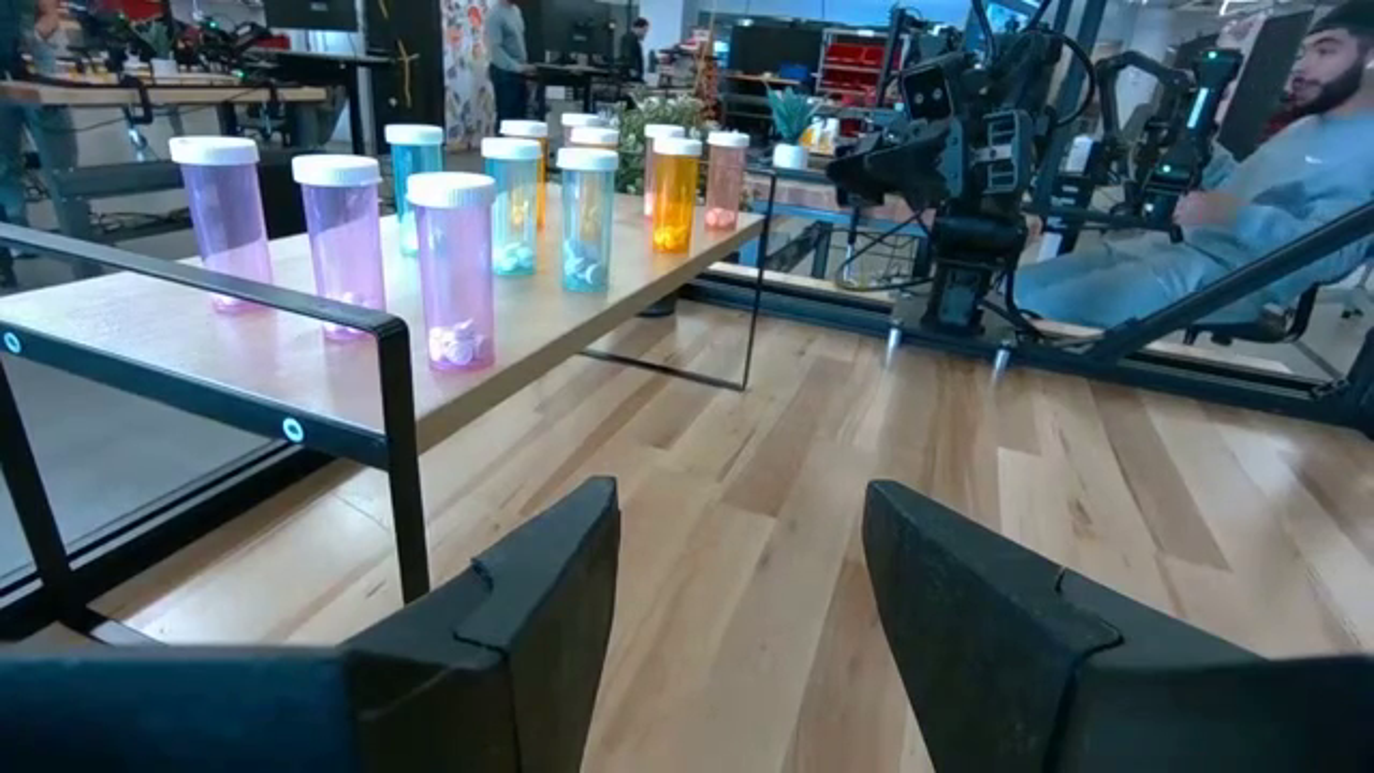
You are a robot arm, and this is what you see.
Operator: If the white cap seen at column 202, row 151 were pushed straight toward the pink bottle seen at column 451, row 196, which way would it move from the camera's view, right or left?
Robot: right
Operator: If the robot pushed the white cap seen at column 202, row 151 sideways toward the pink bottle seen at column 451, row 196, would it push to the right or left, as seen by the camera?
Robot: right
